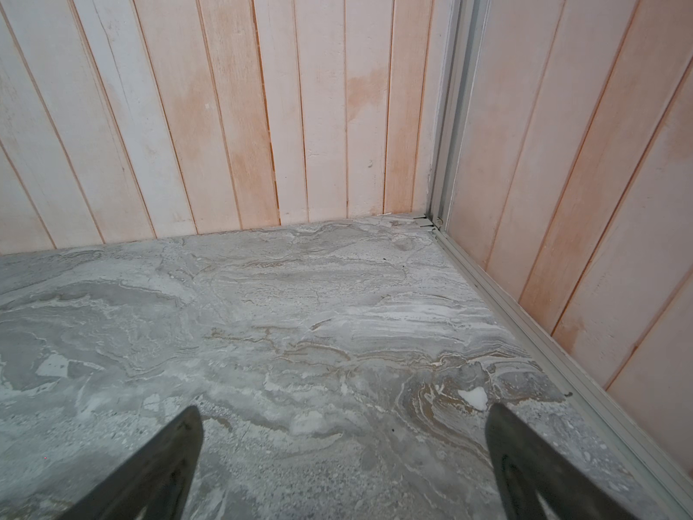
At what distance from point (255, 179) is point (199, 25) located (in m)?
0.187

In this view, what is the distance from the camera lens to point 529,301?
36.0cm

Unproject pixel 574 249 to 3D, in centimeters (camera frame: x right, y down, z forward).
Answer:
(23.7, -1.0, 30.0)

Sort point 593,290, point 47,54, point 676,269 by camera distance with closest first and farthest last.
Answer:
point 676,269
point 593,290
point 47,54

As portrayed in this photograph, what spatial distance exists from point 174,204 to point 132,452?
34.5 cm

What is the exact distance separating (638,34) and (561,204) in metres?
0.138

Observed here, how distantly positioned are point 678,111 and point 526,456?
28.0cm

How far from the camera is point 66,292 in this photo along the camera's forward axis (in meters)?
0.353

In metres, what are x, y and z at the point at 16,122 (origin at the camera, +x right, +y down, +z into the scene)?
(-0.427, -0.166, 0.372)

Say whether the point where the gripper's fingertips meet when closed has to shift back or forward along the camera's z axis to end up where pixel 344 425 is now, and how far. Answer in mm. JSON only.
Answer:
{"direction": "forward", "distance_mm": 124}

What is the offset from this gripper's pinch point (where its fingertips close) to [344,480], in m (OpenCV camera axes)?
(-0.002, 0.085, 0.095)

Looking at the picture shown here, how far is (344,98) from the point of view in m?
0.424

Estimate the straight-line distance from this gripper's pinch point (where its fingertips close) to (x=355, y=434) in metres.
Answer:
0.138

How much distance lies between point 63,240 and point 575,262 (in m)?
0.690

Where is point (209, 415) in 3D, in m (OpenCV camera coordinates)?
(-0.106, 0.112, 0.226)

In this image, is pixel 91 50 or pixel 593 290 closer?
pixel 593 290

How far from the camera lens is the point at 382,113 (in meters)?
0.442

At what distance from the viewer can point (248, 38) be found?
0.375 m

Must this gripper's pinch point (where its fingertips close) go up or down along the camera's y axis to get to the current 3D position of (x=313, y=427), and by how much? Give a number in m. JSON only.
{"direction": "down", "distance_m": 0.067}

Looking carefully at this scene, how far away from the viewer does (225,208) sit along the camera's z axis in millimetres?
471

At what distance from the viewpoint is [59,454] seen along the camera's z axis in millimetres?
204

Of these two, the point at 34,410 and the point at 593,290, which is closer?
the point at 34,410

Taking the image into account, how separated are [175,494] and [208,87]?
44.6cm

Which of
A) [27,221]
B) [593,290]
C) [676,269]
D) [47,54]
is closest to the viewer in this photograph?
[676,269]

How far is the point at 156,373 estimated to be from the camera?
0.258 metres

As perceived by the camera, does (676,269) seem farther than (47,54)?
No

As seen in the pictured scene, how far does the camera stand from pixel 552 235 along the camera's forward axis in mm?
324
